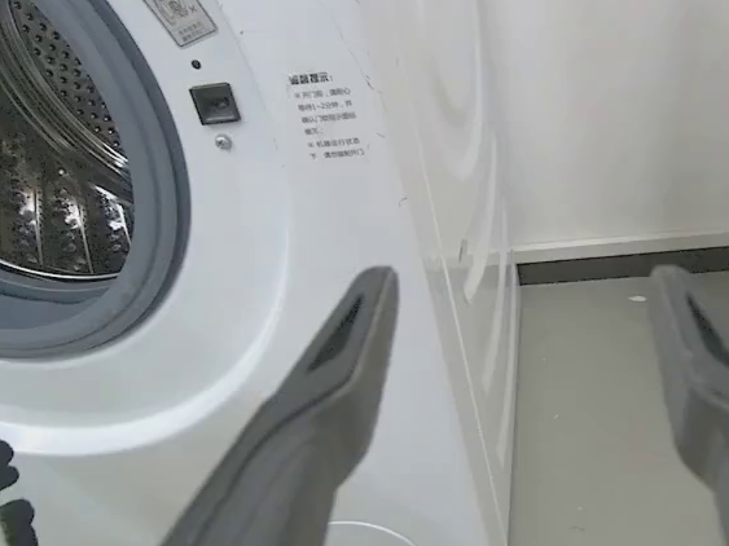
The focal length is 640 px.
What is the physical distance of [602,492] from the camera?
646 mm

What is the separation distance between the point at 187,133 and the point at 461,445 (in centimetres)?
27.4

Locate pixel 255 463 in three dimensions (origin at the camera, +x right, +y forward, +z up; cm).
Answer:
(-1.2, 8.0, -2.2)

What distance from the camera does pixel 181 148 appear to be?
402 millimetres

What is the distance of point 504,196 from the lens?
2.815 ft

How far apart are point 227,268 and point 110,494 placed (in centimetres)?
25.8

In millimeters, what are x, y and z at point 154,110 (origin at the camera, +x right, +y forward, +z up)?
(-116, 391, 92)

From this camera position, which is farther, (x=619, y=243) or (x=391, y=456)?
(x=619, y=243)

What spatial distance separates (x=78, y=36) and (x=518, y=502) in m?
0.569

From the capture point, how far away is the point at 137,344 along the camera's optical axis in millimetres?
502

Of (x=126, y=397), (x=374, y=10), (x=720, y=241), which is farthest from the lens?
(x=720, y=241)

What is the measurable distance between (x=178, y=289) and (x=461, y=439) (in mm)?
219

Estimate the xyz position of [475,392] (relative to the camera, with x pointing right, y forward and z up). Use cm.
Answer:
(8.9, 51.4, -9.7)

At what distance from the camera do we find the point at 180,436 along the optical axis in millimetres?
512

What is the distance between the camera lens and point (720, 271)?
2.876 feet

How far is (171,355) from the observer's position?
19.62 inches

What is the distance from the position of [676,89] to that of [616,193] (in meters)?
0.168

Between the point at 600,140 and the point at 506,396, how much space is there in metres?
0.384

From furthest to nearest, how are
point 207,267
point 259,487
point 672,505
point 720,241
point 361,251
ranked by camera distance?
1. point 720,241
2. point 672,505
3. point 207,267
4. point 361,251
5. point 259,487

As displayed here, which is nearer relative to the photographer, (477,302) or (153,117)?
(153,117)

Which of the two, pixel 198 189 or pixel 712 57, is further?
pixel 712 57

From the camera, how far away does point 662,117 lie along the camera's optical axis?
783 millimetres

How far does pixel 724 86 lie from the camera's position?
0.735 meters
